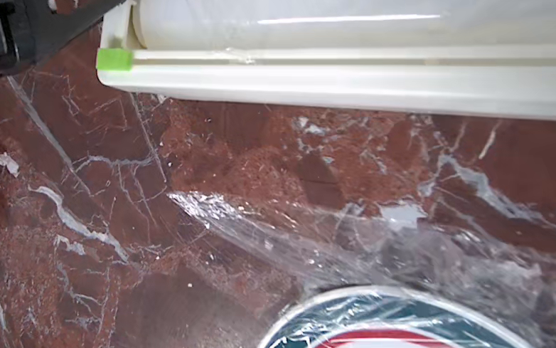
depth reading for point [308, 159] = 29.1 centimeters
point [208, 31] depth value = 24.1 centimeters
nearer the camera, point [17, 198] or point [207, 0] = Point [207, 0]
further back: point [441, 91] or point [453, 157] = Point [453, 157]
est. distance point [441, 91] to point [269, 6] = 8.7 centimeters
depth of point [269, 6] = 22.8 centimeters
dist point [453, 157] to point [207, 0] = 14.5 centimeters
